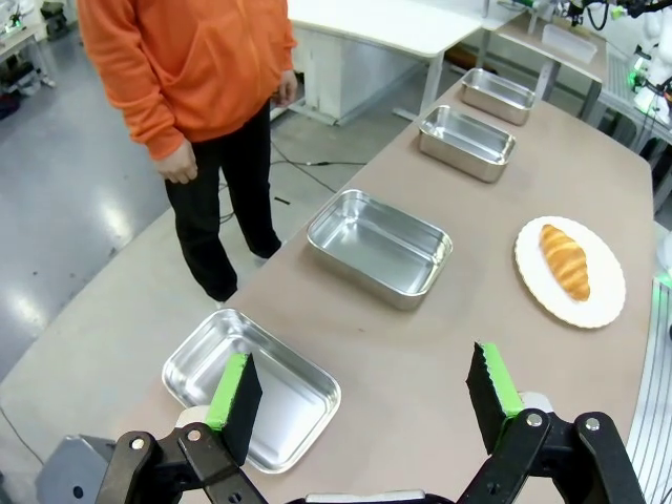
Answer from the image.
- Is the camera more than 8.7 inches away from the bread at (x=566, y=261)? Reply YES or NO.
= YES
- How far does the camera sit from the spot at pixel (x=488, y=227)? Use inches. Digits only.
= 23.9
- camera-to-spot at pixel (x=57, y=160) minus camera-to-spot at pixel (x=481, y=153)? Use inches. Digits only.
= 51.9
- Distance of the spot at pixel (x=55, y=463) from the lens? Use inches. Digits only.
= 26.9
